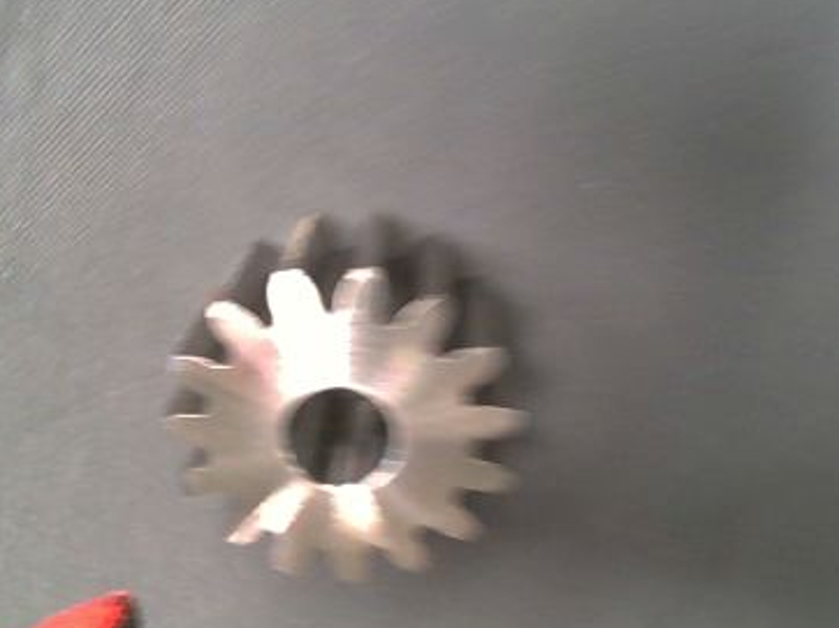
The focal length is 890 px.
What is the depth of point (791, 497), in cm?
16.7
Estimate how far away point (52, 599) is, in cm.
17.6
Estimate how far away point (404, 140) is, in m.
0.140
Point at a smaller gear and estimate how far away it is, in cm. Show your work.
Pixel: (358, 371)
Opposite edges: (168, 422), (524, 422)
Size in the image = 524 - 168 = 356 px
Physical size: about 5.4 cm
Depth = focal length * physical size / size in the image = 890 * 5.4 / 356 = 13.5 cm
